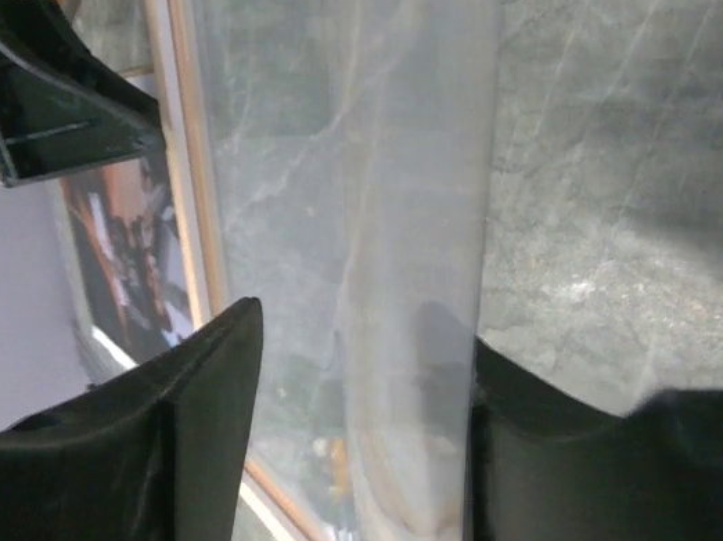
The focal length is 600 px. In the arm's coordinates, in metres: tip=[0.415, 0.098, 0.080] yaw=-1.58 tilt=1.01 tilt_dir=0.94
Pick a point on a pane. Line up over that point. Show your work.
Pane: at (677, 4)
Where the gripper would land: (520, 250)
Offset right in the picture ≈ 0.037 m
Offset up in the picture ≈ 0.071 m
Picture right, in the arm's axes = (cos(yaw), sin(yaw)) = (cos(-1.58), sin(-1.58)) = (-0.009, -1.000)
Picture up, in the arm's axes = (-sin(yaw), cos(yaw)) = (1.000, -0.009)
Move = offset right × picture right + offset up × picture up = 0.037 × (-0.009, -1.000) + 0.071 × (1.000, -0.009) = (0.071, -0.038) m
Target = tip + move = (0.415, 0.098) + (0.071, -0.038) = (0.486, 0.060) m
Length of the move = √(0.071² + (-0.038)²) = 0.081 m
Lined up to begin with (within 0.02 m)? 0.081 ≥ 0.02, so no
